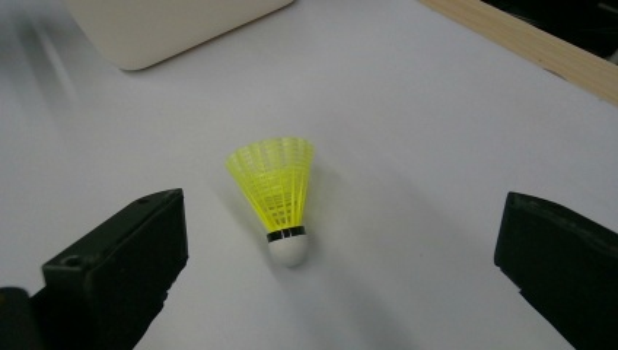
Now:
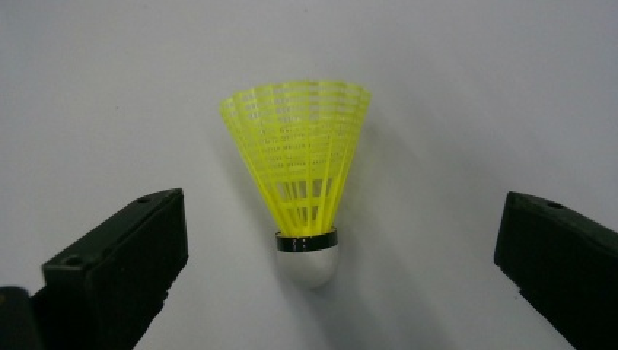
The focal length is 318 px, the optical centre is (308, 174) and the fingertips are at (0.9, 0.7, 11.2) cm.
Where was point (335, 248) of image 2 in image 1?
[306, 237]
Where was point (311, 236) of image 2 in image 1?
[288, 228]
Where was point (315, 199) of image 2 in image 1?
[288, 205]
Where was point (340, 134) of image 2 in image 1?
[297, 166]
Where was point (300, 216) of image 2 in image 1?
[280, 217]
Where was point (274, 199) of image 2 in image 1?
[264, 209]
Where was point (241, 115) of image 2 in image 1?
[240, 162]
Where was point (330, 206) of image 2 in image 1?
[298, 208]
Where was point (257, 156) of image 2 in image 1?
[251, 184]
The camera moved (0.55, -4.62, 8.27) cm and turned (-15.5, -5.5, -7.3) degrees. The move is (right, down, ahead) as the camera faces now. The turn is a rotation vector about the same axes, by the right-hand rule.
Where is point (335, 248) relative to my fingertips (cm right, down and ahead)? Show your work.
Match in image 1: (306, 237)
Lens distortion: small
Corrected for the turn = (306, 237) rotated by (15.5, 5.5, 7.3) degrees = (334, 152)
Parallax in y = 152 − 248 = -96 px
Pixels from centre = 152 − 174 = -22 px
Depth = (focal length × move down − pixels from centre × move ahead) ÷ parallax = (318 × (-4.62) − (-22) × 8.27) ÷ (-96) = (-1469.16 − (-181.94)) ÷ (-96) = -1287.22 ÷ (-96) = 13.4 cm
Right of the camera = (x − centre x) × depth ÷ focal length = (335 − 308) × 13.4 ÷ 318 = 1.1 cm
Down from the camera = (y − centre y) × depth ÷ focal length = (248 − 174) × 13.4 ÷ 318 = 3.1 cm
From the fingertips = (right, down, depth) − fingertips = (1.1, 3.1, 13.4) − (0.9, 0.7, 11.2) = (0.2, 2.4, 2.2) cm
Between the fingers? no
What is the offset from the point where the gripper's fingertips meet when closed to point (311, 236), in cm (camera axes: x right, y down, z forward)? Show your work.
Match in image 1: (288, 228)
Lens distortion: small
Corrected for the turn = (288, 228) rotated by (15.5, 5.5, 7.3) degrees = (318, 140)
Parallax in y = 140 − 236 = -96 px
Pixels from centre = 140 − 174 = -34 px
Depth = (focal length × move down − pixels from centre × move ahead) ÷ parallax = (318 × (-4.62) − (-34) × 8.27) ÷ (-96) = (-1469.16 − (-281.18)) ÷ (-96) = -1187.98 ÷ (-96) = 12.4 cm
Right of the camera = (x − centre x) × depth ÷ focal length = (311 − 308) × 12.4 ÷ 318 = 0.1 cm
Down from the camera = (y − centre y) × depth ÷ focal length = (236 − 174) × 12.4 ÷ 318 = 2.4 cm
From the fingertips = (right, down, depth) − fingertips = (0.1, 2.4, 12.4) − (0.9, 0.7, 11.2) = (-0.8, 1.7, 1.2) cm
Between the fingers? no
